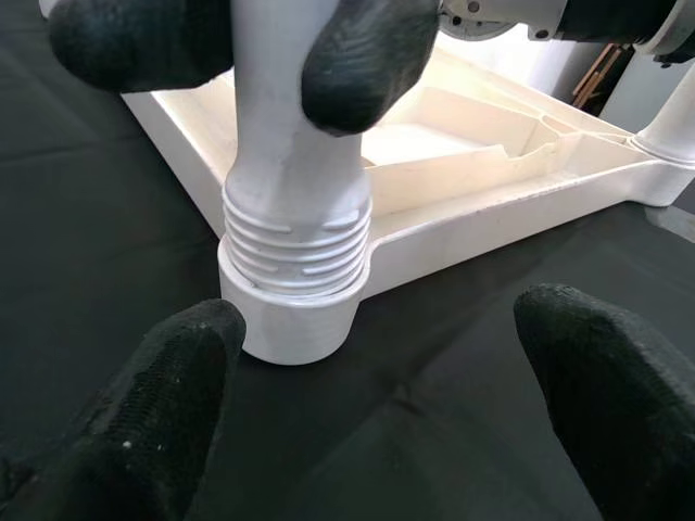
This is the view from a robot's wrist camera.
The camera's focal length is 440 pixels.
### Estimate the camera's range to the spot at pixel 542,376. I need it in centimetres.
approx. 8.8 cm

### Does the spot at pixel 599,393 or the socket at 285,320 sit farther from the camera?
the socket at 285,320

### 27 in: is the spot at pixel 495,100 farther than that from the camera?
no

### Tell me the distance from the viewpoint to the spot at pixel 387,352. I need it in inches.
approx. 8.5 in

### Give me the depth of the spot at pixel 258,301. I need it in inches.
approx. 6.4 in

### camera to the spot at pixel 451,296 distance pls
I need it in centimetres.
approx. 25.6 cm

